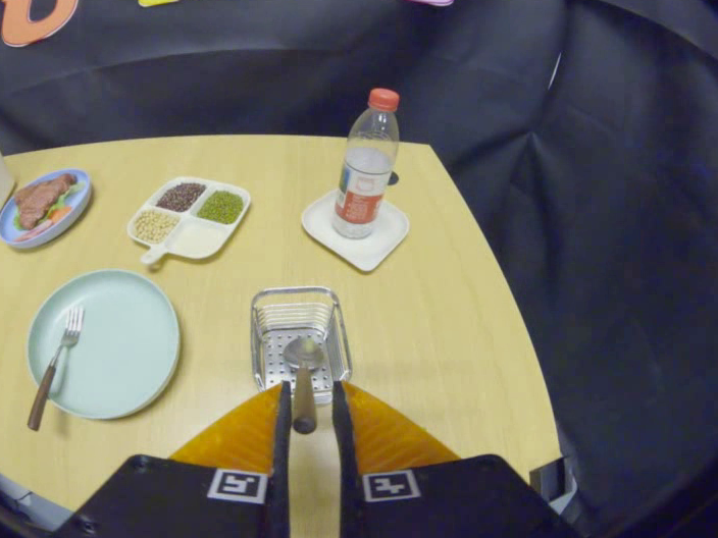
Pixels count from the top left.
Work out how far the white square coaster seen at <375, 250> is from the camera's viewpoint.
438 millimeters.
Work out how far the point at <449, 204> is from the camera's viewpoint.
532 millimeters.
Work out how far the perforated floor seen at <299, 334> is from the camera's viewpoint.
329 millimeters.
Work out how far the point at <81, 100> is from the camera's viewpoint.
465 millimeters.
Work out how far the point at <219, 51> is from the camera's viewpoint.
500 millimeters.
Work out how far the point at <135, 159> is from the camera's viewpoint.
501 millimeters.
